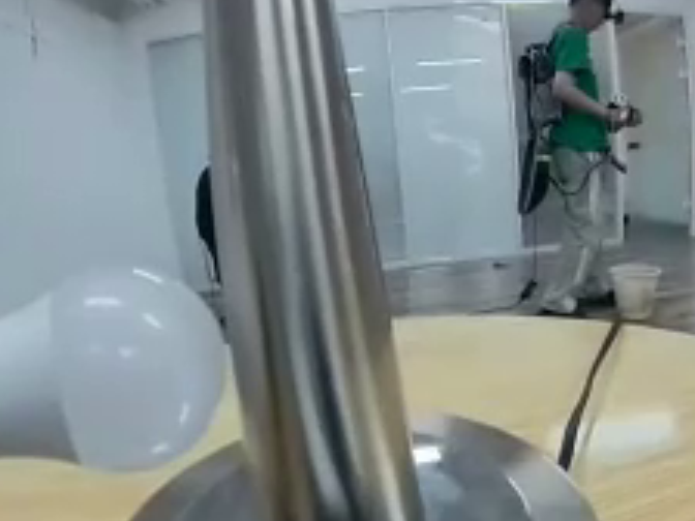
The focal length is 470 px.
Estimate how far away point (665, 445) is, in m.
0.198
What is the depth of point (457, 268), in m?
4.142
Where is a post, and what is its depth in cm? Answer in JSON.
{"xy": [296, 227], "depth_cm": 10.3}
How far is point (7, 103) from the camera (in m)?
2.231
